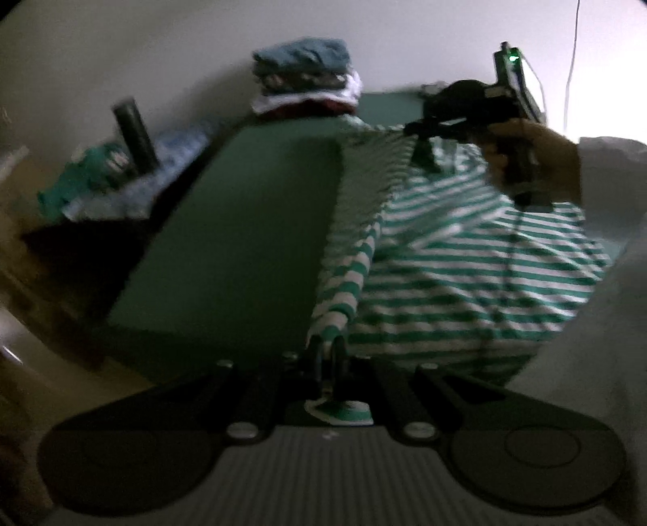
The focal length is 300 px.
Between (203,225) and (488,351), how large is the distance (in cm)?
40.5

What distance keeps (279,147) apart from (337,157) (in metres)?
0.138

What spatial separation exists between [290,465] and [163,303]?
0.338 m

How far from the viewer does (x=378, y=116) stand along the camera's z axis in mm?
649

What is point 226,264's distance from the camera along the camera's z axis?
0.358 metres

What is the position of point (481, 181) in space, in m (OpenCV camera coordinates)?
(0.222, -0.135, 0.401)

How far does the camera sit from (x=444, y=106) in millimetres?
300

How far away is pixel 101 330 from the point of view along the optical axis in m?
0.319

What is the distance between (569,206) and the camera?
0.368m

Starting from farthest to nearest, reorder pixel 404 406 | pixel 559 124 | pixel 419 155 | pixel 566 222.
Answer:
pixel 559 124
pixel 419 155
pixel 566 222
pixel 404 406

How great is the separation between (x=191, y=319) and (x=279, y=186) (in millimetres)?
255

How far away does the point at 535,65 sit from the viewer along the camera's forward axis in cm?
64.9

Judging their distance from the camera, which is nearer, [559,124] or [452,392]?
[452,392]

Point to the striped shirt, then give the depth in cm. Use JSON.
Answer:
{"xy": [465, 259], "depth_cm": 31.7}

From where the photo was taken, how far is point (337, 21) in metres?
0.648

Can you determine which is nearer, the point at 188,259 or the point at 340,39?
the point at 188,259

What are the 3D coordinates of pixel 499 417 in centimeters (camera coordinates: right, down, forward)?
(4.2, 3.7, 6.2)

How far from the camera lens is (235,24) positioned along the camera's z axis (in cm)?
64.5
